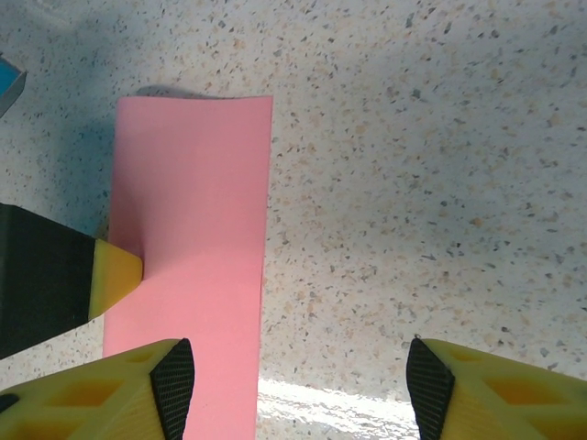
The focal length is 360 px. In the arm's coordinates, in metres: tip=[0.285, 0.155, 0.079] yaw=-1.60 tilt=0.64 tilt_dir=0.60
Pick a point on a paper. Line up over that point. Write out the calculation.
Paper: pixel (197, 229)
Going straight down, the gripper lands at: (364, 309)
Offset right in the picture ≈ -0.090 m
Offset up in the picture ≈ 0.037 m
Picture right, in the arm's axes = (cos(yaw), sin(yaw)) = (cos(-1.60), sin(-1.60)) = (-0.029, -1.000)
Picture up, in the arm's axes = (-sin(yaw), cos(yaw)) = (1.000, -0.029)
Move = offset right × picture right + offset up × picture up = -0.090 × (-0.029, -1.000) + 0.037 × (1.000, -0.029) = (0.040, 0.089) m
Target = tip + move = (0.285, 0.155) + (0.040, 0.089) = (0.325, 0.244) m
Length of the move = √(0.040² + 0.089²) = 0.098 m
Lined up already (within 0.02 m)? 0.098 ≥ 0.02, so no
